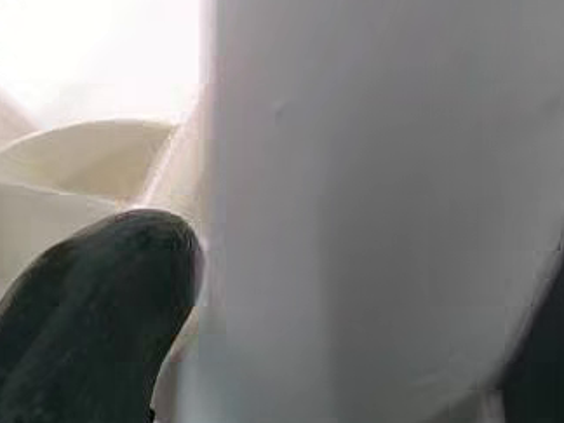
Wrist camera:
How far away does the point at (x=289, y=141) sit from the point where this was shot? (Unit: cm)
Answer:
7.0
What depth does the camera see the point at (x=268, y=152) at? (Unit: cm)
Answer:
7.3
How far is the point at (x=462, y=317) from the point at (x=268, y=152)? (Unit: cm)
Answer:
3.0
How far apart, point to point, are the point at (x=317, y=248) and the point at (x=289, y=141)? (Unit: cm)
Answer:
1.3
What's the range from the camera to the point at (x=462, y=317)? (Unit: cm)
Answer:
8.2
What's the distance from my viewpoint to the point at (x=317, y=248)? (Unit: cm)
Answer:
7.7
